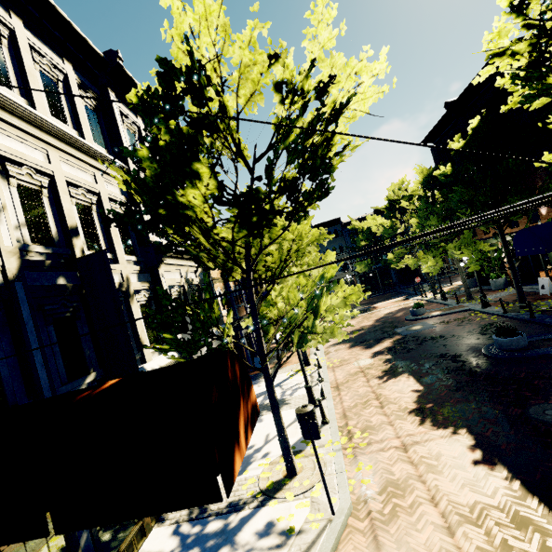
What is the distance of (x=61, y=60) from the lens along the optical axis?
8.98 m

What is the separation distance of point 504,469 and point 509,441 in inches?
40.4

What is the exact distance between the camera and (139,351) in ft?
28.5

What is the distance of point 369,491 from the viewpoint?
6680 mm

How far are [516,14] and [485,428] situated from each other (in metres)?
11.1

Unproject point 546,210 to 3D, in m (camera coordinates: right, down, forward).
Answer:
(15.42, -3.71, 17.14)

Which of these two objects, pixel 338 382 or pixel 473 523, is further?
pixel 338 382

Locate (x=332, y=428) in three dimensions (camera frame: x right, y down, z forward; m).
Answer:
(1.81, 4.86, 9.45)

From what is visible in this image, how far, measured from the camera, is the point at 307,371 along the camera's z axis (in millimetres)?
15905

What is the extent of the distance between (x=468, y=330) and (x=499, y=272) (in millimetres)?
10797

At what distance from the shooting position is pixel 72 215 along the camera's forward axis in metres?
7.43

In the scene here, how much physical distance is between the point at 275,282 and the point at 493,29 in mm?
9410

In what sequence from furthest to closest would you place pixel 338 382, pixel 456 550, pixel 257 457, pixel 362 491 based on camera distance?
pixel 338 382, pixel 257 457, pixel 362 491, pixel 456 550

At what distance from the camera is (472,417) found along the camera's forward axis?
829 centimetres

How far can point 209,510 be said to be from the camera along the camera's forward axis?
728 centimetres

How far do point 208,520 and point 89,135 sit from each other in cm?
1113

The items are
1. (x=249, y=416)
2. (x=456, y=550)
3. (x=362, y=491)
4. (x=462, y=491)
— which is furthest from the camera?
(x=362, y=491)

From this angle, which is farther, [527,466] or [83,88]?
[83,88]

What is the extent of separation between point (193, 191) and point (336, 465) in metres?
7.45

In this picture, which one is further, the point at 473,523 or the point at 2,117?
the point at 2,117

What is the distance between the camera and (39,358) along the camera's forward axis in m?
5.54

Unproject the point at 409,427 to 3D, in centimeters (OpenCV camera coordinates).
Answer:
(386, 440, 863)

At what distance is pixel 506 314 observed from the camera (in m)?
16.1
